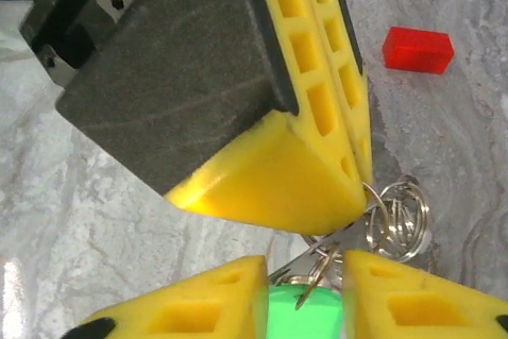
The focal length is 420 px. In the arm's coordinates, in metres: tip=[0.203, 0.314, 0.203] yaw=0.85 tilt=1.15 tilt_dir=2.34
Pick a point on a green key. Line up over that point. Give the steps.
Green key: at (307, 331)
Spot straight below the gripper: (292, 300)
Gap right in the image ≈ 0.005 m
Gap up in the image ≈ -0.006 m
Image right, in the arm's axes = (cos(yaw), sin(yaw)) = (cos(0.85), sin(0.85)) = (0.660, 0.751)
Image up, in the arm's axes = (-sin(yaw), cos(yaw)) = (-0.751, 0.660)
Move = gap right · image right + gap up · image up = 0.005 · (0.660, 0.751) + (-0.006) · (-0.751, 0.660) = (0.008, 0.000) m
New position = tip + move = (0.203, 0.314) + (0.008, 0.000) = (0.211, 0.314) m
Distance to move = √(0.008² + 0.000²) = 0.008 m
Lined up before the move (within 0.02 m)? 0.008 < 0.02, so yes
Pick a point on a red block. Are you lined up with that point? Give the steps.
Red block: at (409, 49)
Spot straight below the gripper: (292, 300)
Gap right in the image ≈ 0.128 m
Gap up in the image ≈ 0.263 m
Image right, in the arm's axes = (cos(yaw), sin(yaw)) = (cos(0.85), sin(0.85)) = (0.660, 0.751)
Image up, in the arm's axes = (-sin(yaw), cos(yaw)) = (-0.751, 0.660)
Move = gap right · image right + gap up · image up = 0.128 · (0.660, 0.751) + 0.263 · (-0.751, 0.660) = (-0.113, 0.270) m
New position = tip + move = (0.203, 0.314) + (-0.113, 0.270) = (0.090, 0.584) m
Distance to move = √((-0.113)² + 0.270²) = 0.293 m
Lined up (within 0.02 m)? 0.293 ≥ 0.02, so no
